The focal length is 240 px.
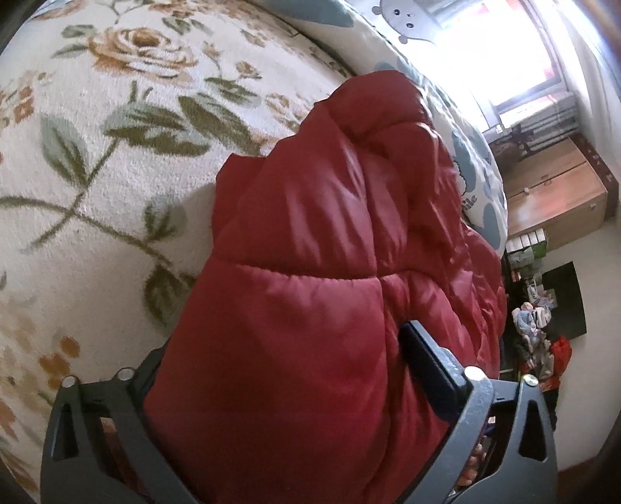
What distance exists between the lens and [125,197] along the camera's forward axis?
0.115 meters

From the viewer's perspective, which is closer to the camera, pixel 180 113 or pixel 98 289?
pixel 98 289

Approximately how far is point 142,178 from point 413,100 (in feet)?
0.608

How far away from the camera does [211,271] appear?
69 millimetres

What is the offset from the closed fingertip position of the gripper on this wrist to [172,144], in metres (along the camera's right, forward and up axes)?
(-0.091, 0.014, 0.115)

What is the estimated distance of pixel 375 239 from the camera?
3.66 inches

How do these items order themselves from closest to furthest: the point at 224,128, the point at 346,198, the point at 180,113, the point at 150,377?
1. the point at 150,377
2. the point at 346,198
3. the point at 180,113
4. the point at 224,128

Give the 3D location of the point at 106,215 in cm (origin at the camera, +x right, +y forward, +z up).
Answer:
(-11.2, 10.5, 2.3)

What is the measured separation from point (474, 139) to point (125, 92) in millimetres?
1129

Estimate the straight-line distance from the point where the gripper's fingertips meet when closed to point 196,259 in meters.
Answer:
0.071

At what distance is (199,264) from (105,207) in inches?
2.81

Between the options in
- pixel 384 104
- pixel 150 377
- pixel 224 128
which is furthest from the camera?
pixel 224 128

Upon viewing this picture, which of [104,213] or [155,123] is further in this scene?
[155,123]

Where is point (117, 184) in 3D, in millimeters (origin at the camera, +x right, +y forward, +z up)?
(-113, 113, 43)

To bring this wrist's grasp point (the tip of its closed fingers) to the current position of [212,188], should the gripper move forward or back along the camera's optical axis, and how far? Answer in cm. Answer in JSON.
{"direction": "forward", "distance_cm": 2.8}

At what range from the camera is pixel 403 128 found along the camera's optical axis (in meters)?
0.119

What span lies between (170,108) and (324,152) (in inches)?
5.82

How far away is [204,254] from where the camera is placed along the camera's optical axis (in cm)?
14.3

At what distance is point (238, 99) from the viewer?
20.0 cm

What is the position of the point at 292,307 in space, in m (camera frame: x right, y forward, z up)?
(-0.002, 0.065, -0.015)

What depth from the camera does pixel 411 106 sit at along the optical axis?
0.397ft

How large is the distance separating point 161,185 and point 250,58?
0.241 m

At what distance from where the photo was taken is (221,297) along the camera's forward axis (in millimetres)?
63

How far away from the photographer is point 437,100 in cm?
53.8

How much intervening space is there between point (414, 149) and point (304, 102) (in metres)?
0.220

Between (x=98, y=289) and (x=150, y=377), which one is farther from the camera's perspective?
(x=98, y=289)

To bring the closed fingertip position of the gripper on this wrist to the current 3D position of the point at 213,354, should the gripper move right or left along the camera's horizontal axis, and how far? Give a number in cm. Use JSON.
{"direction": "left", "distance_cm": 2.2}
